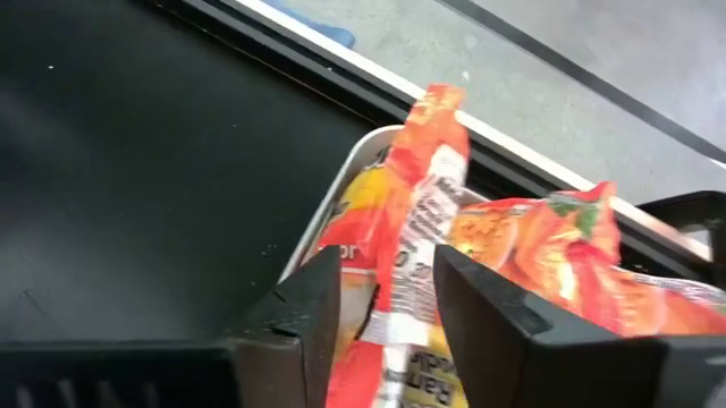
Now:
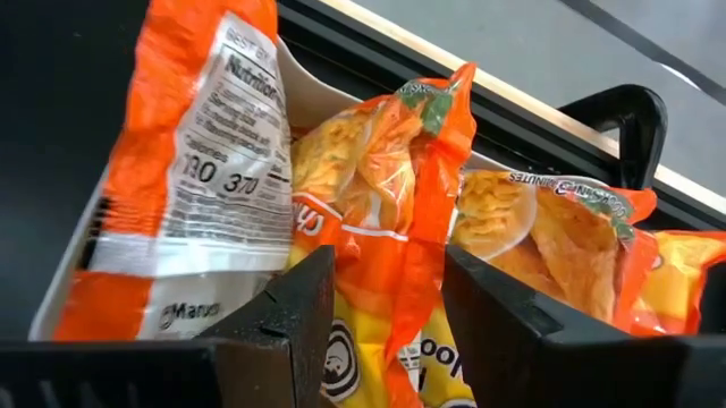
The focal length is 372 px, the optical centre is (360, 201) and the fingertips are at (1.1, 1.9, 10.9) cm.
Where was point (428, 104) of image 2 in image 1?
[580, 215]
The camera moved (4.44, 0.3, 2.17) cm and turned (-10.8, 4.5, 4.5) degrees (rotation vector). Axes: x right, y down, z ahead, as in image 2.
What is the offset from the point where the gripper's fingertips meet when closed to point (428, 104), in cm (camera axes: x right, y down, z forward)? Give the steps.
Same point in image 1: (580, 215)
Lens distortion: small
Corrected for the turn = (580, 215) rotated by (10.8, -4.5, -4.5) degrees = (543, 130)
Parallax in x = 543 − 428 = 115 px
Pixels from centre = 543 − 360 = 183 px
Depth = (focal length × move right − pixels from centre × move ahead) ÷ parallax = (372 × 4.44 − 183 × 2.17) ÷ 115 = (1651.68 − 397.11) ÷ 115 = 1254.57 ÷ 115 = 10.9 cm
Right of the camera = (x − centre x) × depth ÷ focal length = (428 − 360) × 10.9 ÷ 372 = 2.0 cm
Down from the camera = (y − centre y) × depth ÷ focal length = (104 − 201) × 10.9 ÷ 372 = -2.8 cm
From the fingertips = (right, down, depth) − fingertips = (2.0, -2.8, 10.9) − (1.1, 1.9, 10.9) = (0.9, -4.7, 0.0) cm
Between the fingers? no
